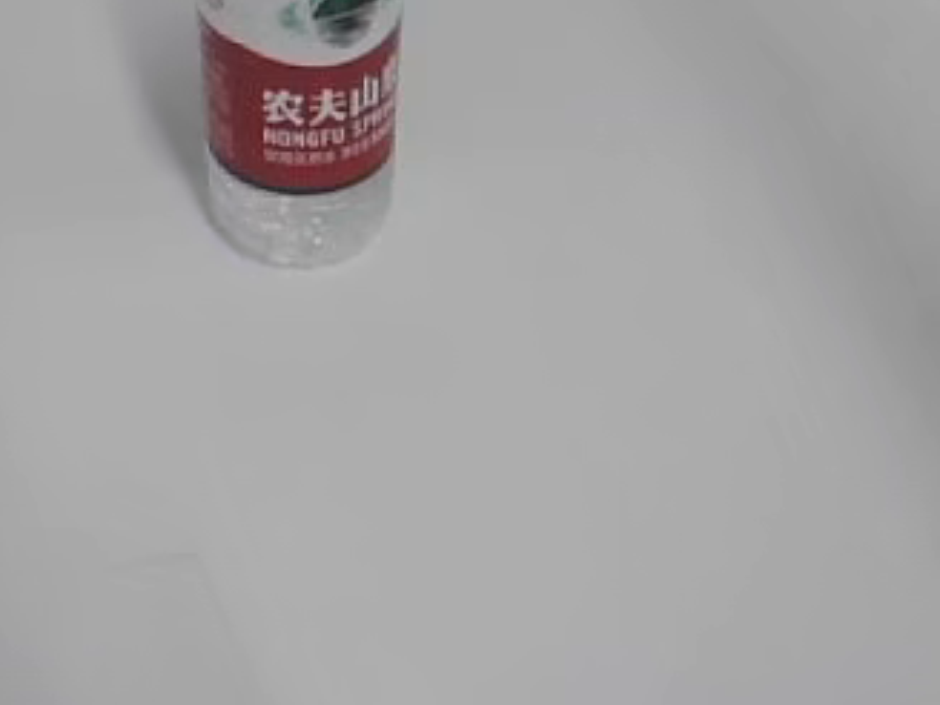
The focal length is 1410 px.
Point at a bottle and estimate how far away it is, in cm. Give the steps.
Location: (299, 98)
Edges: (202, 90), (396, 90)
Size in pixels = 396 − 202 = 194 px
Actual size ≈ 6.1 cm
Depth = focal length × actual size ÷ size in pixels = 1410 × 6.1 ÷ 194 = 44.3 cm
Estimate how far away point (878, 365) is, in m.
0.460
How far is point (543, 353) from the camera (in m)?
0.459
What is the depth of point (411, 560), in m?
0.411
